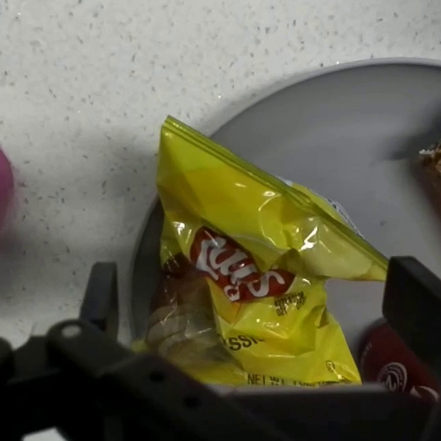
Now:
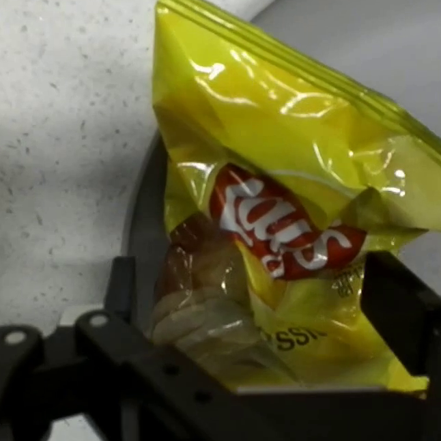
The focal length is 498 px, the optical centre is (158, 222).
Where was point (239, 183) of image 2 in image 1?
[211, 239]
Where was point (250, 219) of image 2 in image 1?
[217, 261]
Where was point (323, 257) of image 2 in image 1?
[266, 289]
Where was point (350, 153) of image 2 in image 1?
[281, 226]
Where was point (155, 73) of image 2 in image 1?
[159, 165]
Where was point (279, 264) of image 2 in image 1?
[236, 292]
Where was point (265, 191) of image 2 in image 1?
[227, 245]
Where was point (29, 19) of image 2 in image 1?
[71, 112]
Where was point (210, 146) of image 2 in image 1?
[192, 214]
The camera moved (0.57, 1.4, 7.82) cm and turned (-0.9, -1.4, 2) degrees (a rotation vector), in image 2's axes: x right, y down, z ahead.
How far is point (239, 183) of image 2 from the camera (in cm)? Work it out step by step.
Match in image 1: (211, 239)
Lens distortion: small
Without the rotation = (211, 239) rotated by (0.9, 1.4, -2) degrees = (224, 229)
Parallax in y = 229 − 183 = 46 px
Pixels from centre = 229 − 222 = 7 px
Depth = (focal length × move down − pixels from centre × move ahead) / parallax = (498 × 1.4 − 7 × 7.82) / 46 = (697.2 − 54.74) / 46 = 642.46 / 46 = 14.0 cm
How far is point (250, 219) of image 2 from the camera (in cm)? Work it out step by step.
Match in image 1: (217, 261)
Lens distortion: small
Without the rotation = (217, 261) rotated by (0.9, 1.4, -2) degrees = (230, 251)
Parallax in y = 251 − 219 = 32 px
Pixels from centre = 251 − 222 = 29 px
Depth = (focal length × move down − pixels from centre × move ahead) / parallax = (498 × 1.4 − 29 × 7.82) / 32 = (697.2 − 226.78) / 32 = 470.42 / 32 = 14.7 cm
